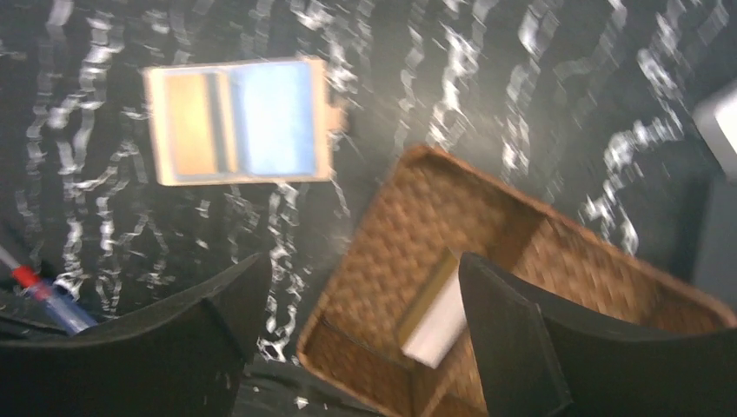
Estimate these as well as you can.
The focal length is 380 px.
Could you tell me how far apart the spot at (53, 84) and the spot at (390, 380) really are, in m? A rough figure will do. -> 0.41 m.
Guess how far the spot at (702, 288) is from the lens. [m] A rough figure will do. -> 0.31 m.
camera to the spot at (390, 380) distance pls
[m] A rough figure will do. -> 0.33 m.
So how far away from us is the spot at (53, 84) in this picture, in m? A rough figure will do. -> 0.34 m.
